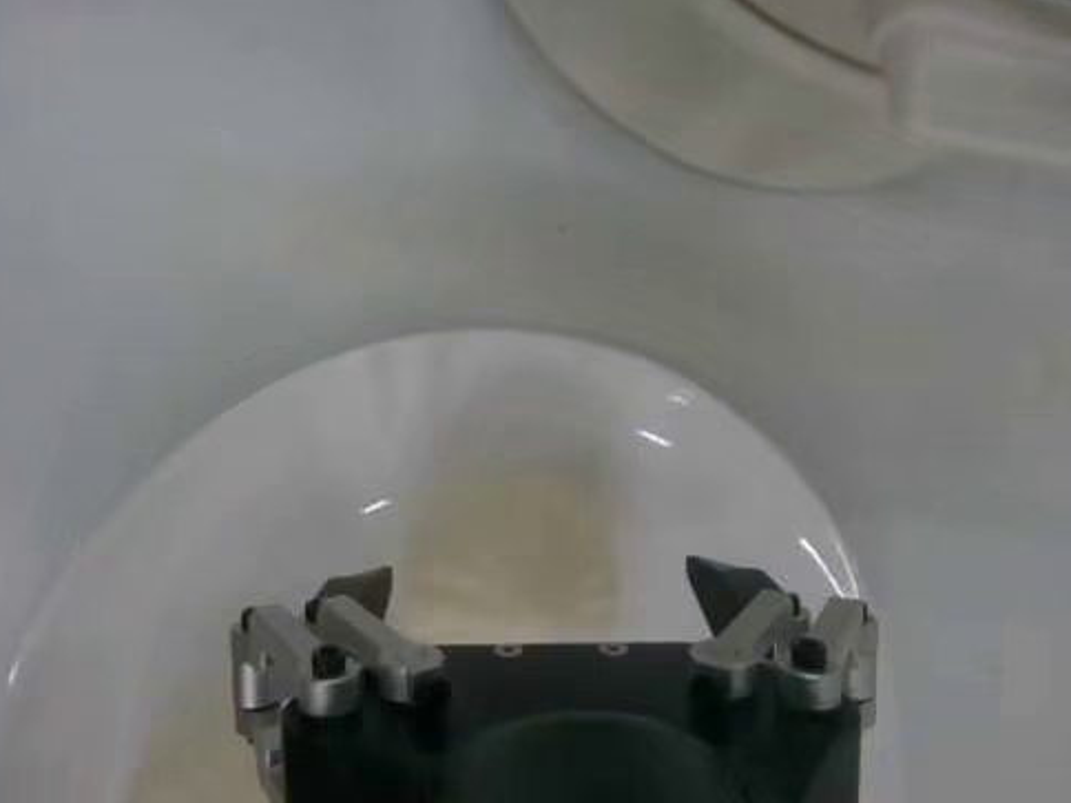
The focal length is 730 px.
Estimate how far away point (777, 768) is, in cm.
13.4
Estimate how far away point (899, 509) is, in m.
0.31
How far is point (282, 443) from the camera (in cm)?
23.5
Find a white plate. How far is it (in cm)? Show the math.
Location: (512, 463)
Opposite edges: (10, 677), (744, 424)
Span in pixels = sqrt((744 - 10)**2 + (677 - 424)**2) = 776 px
True span ~ 25.2 cm
Depth = focal length * true span / span in pixels = 730 * 25.2 / 776 = 23.7 cm
